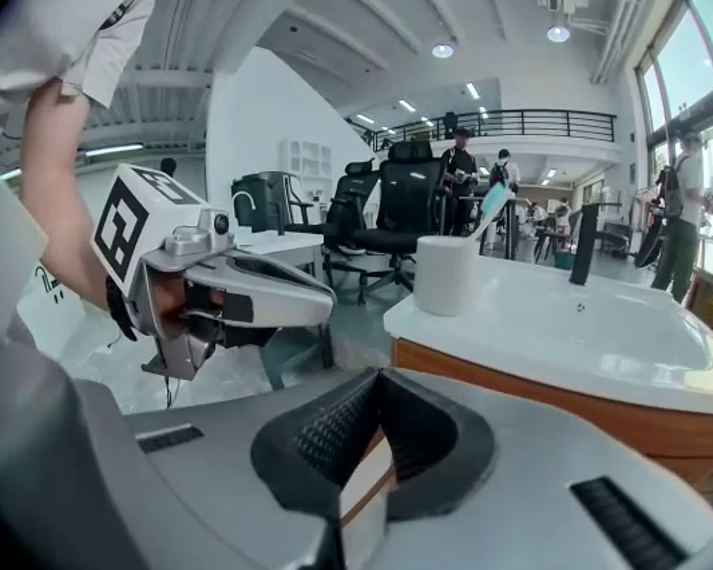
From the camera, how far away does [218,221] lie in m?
0.155

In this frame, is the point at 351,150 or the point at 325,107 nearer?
the point at 325,107

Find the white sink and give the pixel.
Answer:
[590,324]

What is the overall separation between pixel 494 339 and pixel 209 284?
28.8cm

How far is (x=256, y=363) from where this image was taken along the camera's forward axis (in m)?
1.368

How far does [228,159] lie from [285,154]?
121.1 centimetres

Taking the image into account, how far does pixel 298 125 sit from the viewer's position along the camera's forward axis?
3.201 m

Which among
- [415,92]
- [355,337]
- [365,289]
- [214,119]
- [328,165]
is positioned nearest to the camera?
[355,337]

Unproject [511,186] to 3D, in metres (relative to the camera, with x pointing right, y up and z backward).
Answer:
(2.299, 1.450, -2.278)

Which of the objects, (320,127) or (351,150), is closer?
(320,127)

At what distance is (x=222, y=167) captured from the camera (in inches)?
87.61

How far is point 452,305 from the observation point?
24.6 centimetres

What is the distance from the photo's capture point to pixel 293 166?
3.352m

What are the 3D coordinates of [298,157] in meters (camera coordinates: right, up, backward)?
(-1.140, 2.382, -3.350)

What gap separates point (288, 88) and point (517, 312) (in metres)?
4.807

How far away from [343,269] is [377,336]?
0.879m

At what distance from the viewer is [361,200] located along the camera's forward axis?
1.405m

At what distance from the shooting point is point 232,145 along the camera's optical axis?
2.288 meters
